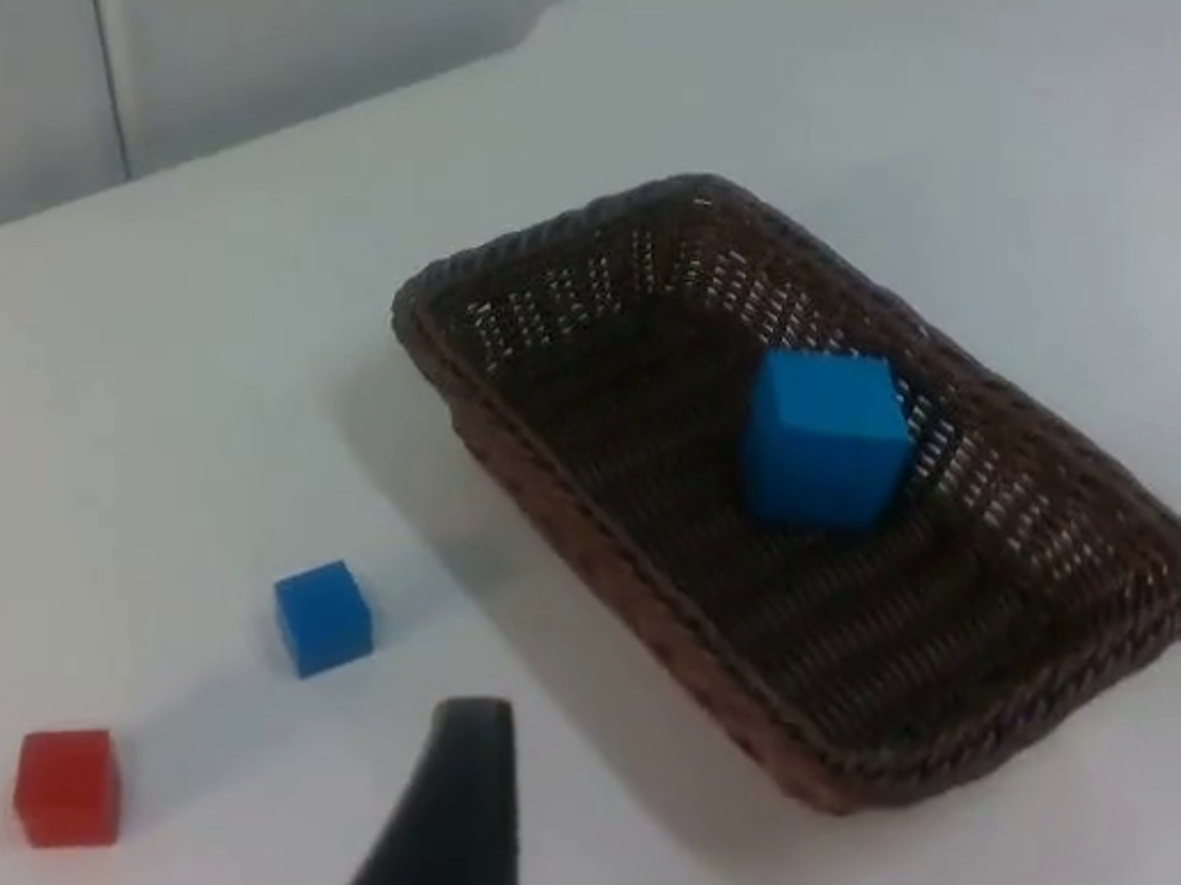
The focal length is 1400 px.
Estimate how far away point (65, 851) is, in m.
0.479
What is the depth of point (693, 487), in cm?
58.6
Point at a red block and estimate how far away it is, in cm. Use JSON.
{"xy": [67, 782], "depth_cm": 46.4}
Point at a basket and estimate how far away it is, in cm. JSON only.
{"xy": [877, 666], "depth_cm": 52.5}
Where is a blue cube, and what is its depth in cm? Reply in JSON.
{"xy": [826, 443], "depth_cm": 54.0}
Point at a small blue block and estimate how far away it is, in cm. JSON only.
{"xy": [322, 608], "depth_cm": 51.8}
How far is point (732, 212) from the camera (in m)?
0.639
